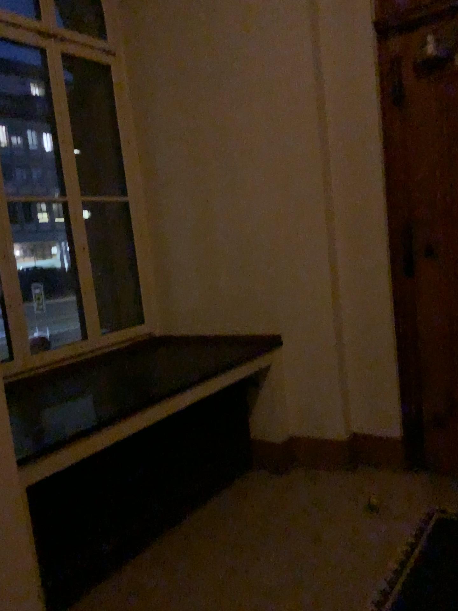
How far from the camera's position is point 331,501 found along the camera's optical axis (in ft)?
9.98

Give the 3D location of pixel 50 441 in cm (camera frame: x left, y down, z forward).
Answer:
(73, 59, 209)

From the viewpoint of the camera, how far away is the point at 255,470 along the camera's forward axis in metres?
3.54

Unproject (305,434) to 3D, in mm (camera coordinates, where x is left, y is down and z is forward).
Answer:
(-546, 956, 3568)

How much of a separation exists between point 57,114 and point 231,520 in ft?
9.11

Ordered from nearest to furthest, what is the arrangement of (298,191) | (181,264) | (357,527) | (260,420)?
1. (357,527)
2. (298,191)
3. (260,420)
4. (181,264)

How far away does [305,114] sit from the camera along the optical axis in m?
3.24

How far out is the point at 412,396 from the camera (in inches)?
134

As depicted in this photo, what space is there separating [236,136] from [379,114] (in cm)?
95

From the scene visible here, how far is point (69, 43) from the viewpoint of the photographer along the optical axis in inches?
134

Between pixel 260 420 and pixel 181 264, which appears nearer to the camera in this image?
pixel 260 420

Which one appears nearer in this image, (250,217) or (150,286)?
(250,217)

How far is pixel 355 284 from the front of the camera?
341 cm

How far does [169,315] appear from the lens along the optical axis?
397 cm

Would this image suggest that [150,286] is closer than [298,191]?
No

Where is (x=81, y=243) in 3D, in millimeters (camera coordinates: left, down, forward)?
(941, -354, 3240)

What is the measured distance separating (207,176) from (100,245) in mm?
1099

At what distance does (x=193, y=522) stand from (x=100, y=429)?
3.54 feet

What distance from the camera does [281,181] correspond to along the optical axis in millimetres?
3381

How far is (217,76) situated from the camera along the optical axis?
349 centimetres

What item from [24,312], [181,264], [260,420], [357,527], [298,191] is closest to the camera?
[357,527]

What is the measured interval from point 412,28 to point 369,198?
1006mm

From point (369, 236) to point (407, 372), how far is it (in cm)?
94
